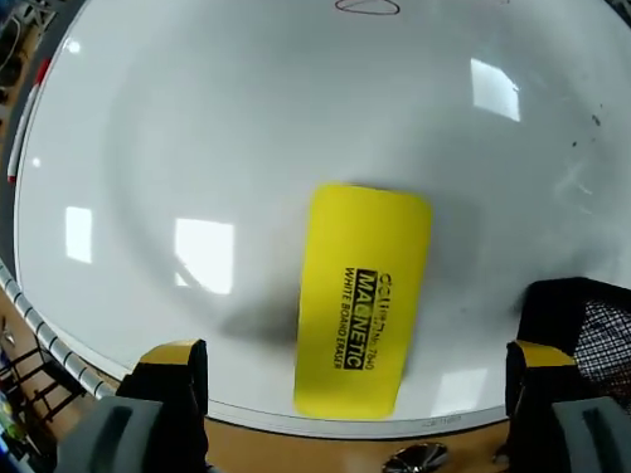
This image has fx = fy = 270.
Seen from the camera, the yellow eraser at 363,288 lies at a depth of 101mm.
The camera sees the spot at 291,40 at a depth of 122mm.
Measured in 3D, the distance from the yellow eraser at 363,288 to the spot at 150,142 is 144mm.
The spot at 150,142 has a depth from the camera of 130mm.
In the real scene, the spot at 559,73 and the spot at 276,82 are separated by 215mm, point to point.
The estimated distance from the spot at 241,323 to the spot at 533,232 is 179mm.
